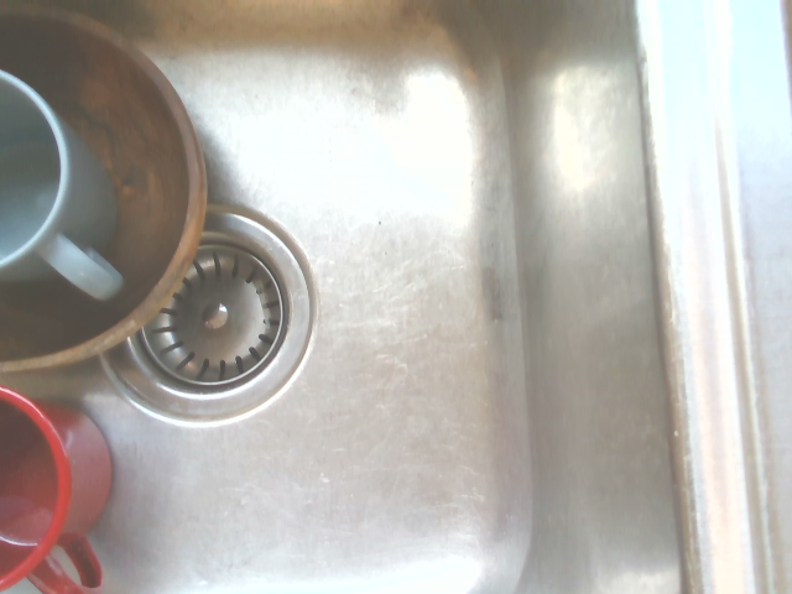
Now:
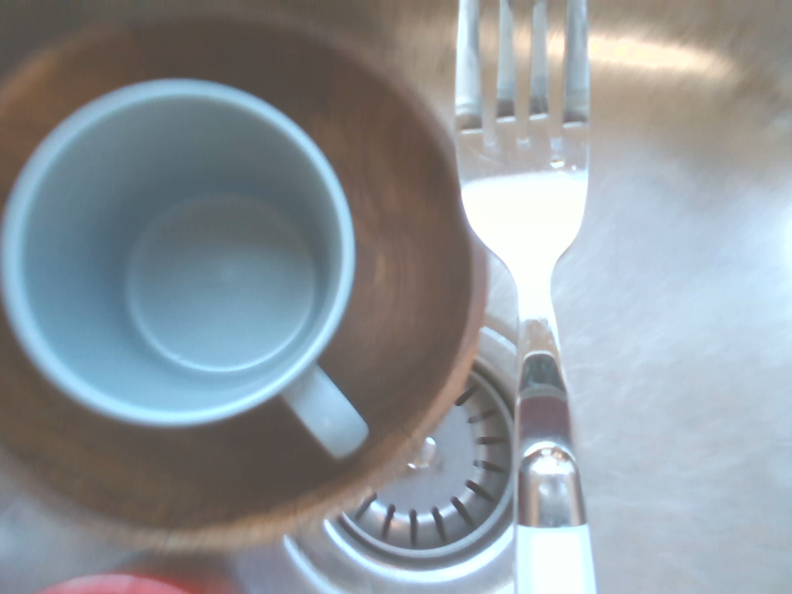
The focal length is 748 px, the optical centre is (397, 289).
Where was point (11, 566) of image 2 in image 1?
out of view
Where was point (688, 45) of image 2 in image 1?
out of view
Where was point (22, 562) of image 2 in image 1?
out of view
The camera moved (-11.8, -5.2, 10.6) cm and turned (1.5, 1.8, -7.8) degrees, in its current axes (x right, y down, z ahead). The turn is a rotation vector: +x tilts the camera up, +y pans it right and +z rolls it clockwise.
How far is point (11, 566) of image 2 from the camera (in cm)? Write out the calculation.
Match in image 1: out of view, so can't triangulate
Depth by eye ≈ 24.1 cm
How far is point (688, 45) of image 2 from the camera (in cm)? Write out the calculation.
Match in image 1: out of view, so can't triangulate
Depth by eye ≈ 28.5 cm
